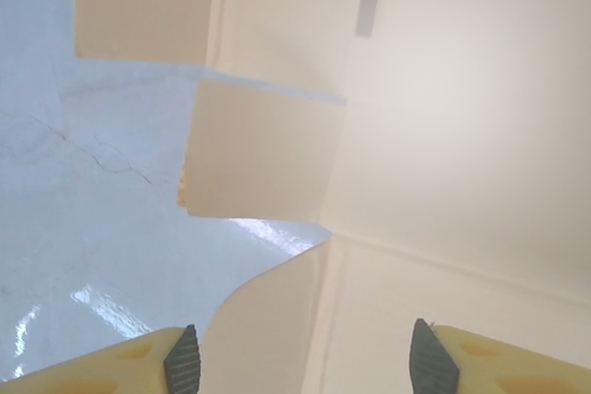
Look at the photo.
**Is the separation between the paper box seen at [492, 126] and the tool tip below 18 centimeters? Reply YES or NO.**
YES

